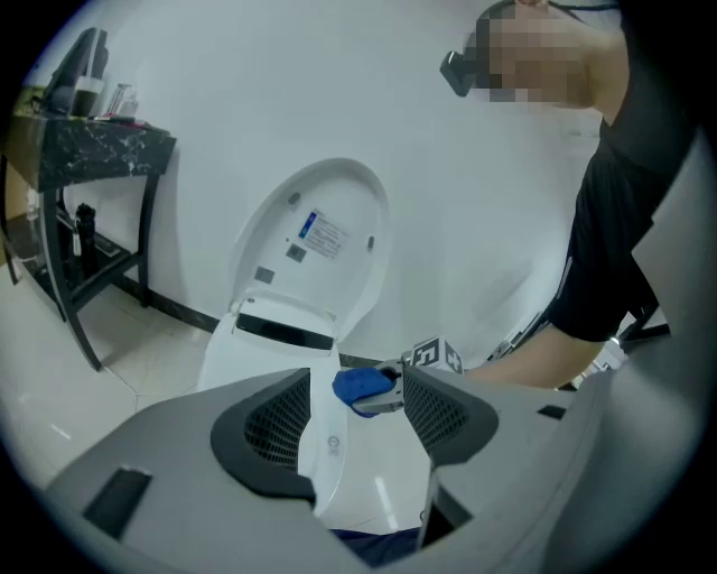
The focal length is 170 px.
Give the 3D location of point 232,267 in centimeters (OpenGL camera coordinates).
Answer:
(-35.3, 5.5, -41.1)

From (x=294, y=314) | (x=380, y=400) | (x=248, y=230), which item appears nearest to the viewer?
(x=380, y=400)

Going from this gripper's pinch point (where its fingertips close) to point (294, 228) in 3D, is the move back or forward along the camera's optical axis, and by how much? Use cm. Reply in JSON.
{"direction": "forward", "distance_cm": 33.8}

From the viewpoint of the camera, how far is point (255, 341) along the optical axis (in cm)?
42.4

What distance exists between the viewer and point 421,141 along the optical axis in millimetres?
474

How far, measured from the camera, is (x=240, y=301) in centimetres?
45.0

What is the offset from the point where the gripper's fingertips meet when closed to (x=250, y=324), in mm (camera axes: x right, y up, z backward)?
(-312, -53, -315)

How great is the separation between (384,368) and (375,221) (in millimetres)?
424

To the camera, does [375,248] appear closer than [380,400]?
No

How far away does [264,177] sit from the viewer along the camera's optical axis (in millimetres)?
390

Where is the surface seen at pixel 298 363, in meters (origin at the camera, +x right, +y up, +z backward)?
(-0.179, -0.231, -0.468)

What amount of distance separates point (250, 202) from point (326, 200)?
21.7cm

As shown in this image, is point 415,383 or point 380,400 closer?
point 415,383

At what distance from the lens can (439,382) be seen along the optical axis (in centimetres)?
6.6

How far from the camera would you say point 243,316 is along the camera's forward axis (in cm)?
41.9

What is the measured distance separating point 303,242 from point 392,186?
35.1 centimetres

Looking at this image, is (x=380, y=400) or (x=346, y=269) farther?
(x=346, y=269)

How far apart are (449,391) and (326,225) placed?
494 mm

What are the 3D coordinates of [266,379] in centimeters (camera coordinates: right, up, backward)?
(-4.4, -4.4, -6.9)

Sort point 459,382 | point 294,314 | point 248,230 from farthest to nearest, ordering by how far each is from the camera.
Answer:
point 294,314 → point 248,230 → point 459,382

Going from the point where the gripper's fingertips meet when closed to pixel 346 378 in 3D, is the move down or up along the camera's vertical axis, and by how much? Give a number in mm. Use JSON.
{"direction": "down", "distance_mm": 126}

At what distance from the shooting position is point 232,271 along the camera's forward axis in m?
0.415

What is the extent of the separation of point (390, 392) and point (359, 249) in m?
0.414

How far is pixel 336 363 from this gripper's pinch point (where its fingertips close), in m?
0.475

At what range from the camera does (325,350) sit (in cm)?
52.8

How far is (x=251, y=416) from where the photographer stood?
44 mm

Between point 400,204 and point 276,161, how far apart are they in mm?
420
